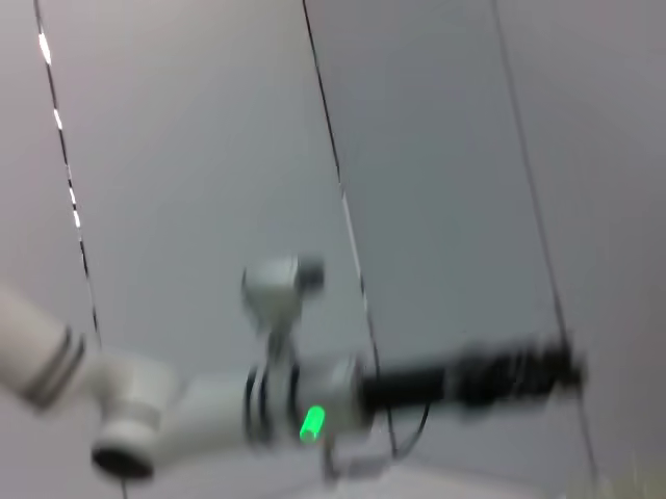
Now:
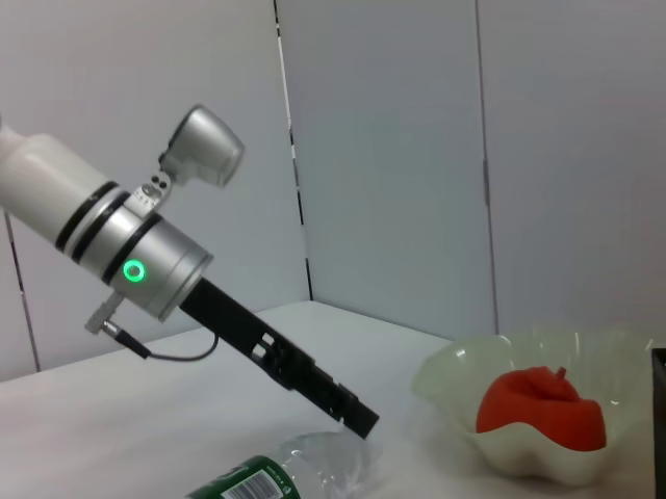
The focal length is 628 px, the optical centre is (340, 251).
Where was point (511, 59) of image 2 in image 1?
[567, 203]
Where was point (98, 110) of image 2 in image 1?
[189, 284]
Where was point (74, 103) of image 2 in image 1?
[169, 280]
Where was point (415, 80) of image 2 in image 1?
[477, 229]
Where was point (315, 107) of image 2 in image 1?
[384, 262]
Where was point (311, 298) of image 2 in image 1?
[395, 455]
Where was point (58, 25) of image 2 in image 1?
[155, 214]
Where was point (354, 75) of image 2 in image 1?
[418, 230]
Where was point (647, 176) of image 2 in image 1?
out of view
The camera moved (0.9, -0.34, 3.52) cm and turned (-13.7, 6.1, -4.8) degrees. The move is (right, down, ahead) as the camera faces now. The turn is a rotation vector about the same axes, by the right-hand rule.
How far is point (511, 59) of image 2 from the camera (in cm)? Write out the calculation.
In image 1: (567, 203)
Lens distortion: small
Without the rotation = (567, 203) rotated by (13.7, -6.1, 4.8) degrees = (511, 68)
Parallax in y = 68 - 59 = 9 px, too small to triangulate
Depth ≈ 59.4 cm
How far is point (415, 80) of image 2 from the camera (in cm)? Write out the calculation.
In image 1: (477, 229)
Lens distortion: small
Without the rotation = (477, 229) rotated by (13.7, -6.1, 4.8) degrees = (419, 85)
Parallax in y = 85 - 80 = 5 px, too small to triangulate
Depth ≈ 70.7 cm
